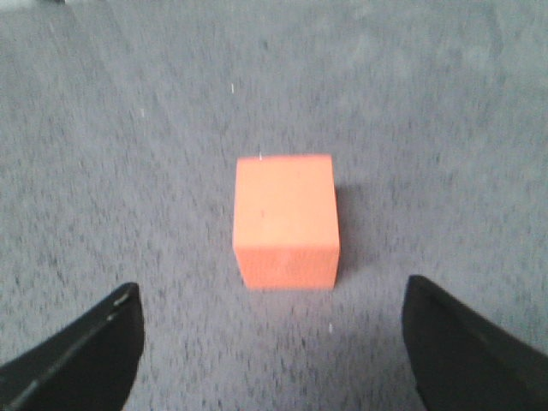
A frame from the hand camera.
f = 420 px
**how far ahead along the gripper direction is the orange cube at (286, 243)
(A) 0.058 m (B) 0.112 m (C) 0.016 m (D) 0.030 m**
(B)

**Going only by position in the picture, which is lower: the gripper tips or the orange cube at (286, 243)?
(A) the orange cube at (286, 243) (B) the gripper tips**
(B)

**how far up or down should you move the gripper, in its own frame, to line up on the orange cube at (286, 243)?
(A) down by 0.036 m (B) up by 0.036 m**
(A)

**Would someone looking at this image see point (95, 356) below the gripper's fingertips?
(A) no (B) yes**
(B)

